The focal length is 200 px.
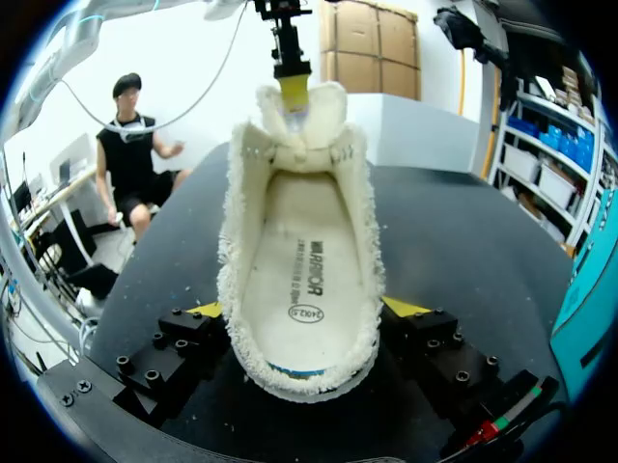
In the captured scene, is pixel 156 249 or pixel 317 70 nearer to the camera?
pixel 156 249

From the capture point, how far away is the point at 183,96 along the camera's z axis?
41.72 inches

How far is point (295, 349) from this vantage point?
0.07 m

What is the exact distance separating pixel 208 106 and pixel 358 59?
113.0 centimetres

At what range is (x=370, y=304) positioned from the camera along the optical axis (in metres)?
0.07

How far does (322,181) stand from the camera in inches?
7.36

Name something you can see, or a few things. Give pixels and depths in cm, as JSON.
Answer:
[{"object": "insole", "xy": [308, 280], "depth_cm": 11.4}]

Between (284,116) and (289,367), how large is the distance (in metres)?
0.18

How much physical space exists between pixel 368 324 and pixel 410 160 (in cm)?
39.3

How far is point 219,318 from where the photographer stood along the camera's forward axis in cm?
8.0

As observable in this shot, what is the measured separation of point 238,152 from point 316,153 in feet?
0.32

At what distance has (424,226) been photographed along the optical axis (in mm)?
203

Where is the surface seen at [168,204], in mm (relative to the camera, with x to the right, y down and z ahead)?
(-211, -35, 252)

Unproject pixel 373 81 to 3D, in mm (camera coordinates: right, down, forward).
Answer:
(454, -1057, 1140)

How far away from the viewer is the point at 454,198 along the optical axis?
0.27m

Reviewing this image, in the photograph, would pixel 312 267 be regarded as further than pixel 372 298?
Yes

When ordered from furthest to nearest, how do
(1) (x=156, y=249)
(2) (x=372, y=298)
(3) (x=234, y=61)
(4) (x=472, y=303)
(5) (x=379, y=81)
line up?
(5) (x=379, y=81) > (3) (x=234, y=61) > (1) (x=156, y=249) > (4) (x=472, y=303) > (2) (x=372, y=298)

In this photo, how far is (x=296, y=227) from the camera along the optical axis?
152mm
